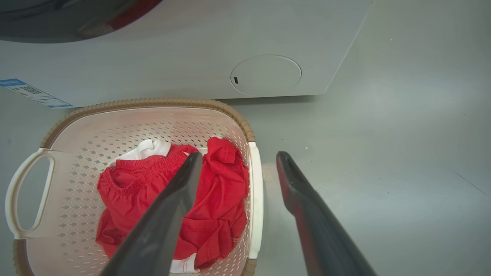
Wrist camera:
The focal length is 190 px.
For my lab report, what is the width of the round cover near (266, 75)? Reply in plain English.
Answer: The round cover near (266, 75) has a width of 110 millimeters.
